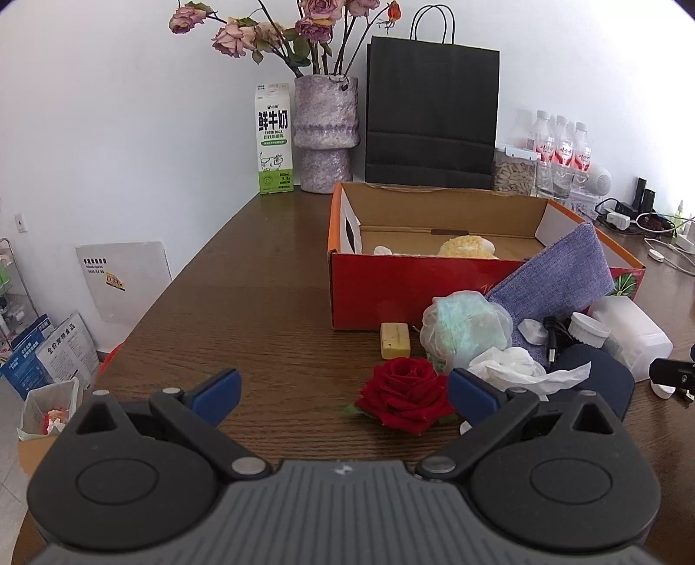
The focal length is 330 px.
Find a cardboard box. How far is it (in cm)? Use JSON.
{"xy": [372, 289], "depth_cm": 24.0}
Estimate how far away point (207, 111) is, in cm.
63.8
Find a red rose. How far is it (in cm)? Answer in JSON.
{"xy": [406, 393], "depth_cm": 17.3}
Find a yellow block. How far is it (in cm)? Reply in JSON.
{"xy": [394, 334], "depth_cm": 24.5}
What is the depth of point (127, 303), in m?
0.945
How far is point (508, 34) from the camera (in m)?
0.491
